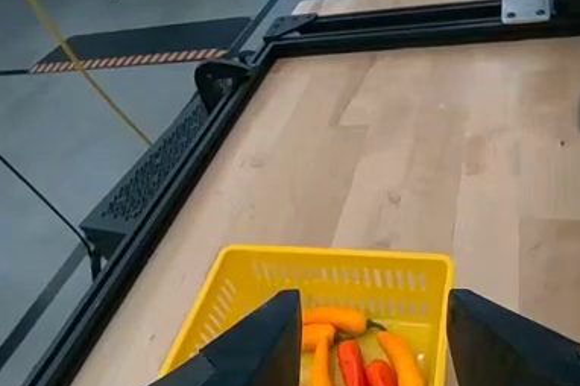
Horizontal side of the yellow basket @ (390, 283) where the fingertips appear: left
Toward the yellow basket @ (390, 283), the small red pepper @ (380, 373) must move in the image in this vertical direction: up.
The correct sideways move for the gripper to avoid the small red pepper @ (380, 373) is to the left.
